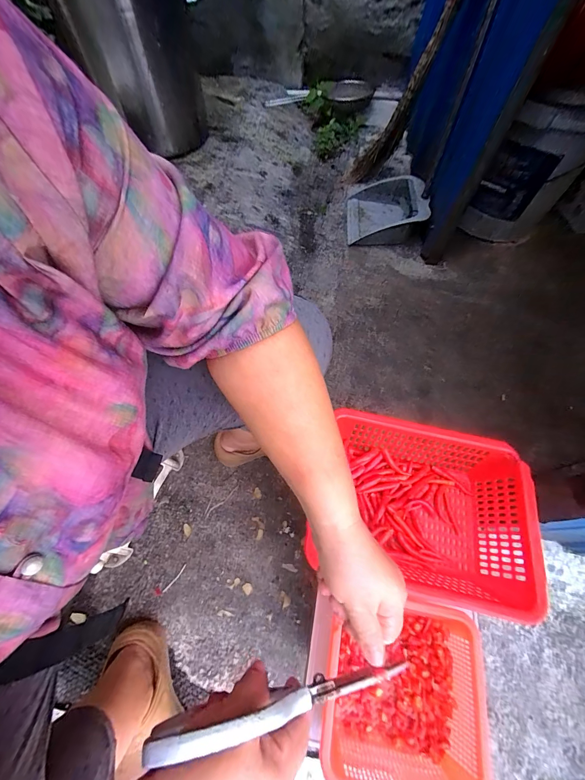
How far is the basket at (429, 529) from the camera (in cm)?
44.7
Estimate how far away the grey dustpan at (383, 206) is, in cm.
104.2
